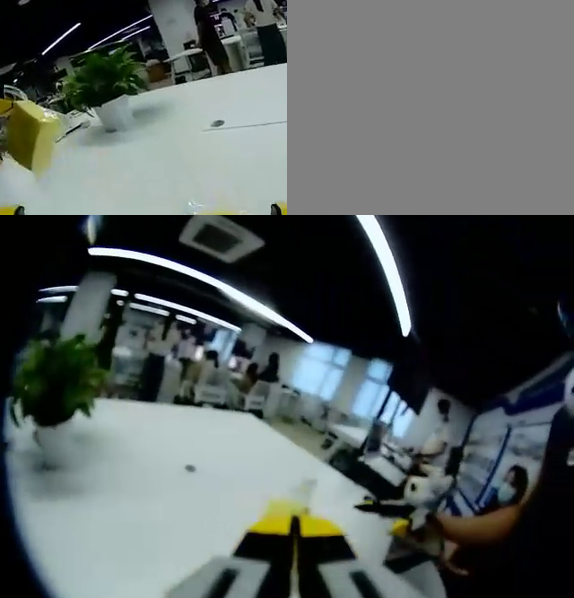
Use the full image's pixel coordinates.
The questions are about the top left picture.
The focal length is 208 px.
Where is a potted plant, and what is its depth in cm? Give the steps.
Pixel: (106, 81)
Endpoints: (93, 108), (130, 54)
Size in pixels = sqrt((130 - 93)^2 + (108 - 54)^2) = 65 px
Actual size: about 26.9 cm
Depth = focal length * actual size / size in pixels = 208 * 26.9 / 65 = 86.1 cm
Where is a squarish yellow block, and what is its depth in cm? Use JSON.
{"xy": [33, 135], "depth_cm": 24.8}
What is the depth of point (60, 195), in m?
0.51
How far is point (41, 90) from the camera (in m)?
5.26
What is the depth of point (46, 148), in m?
0.27
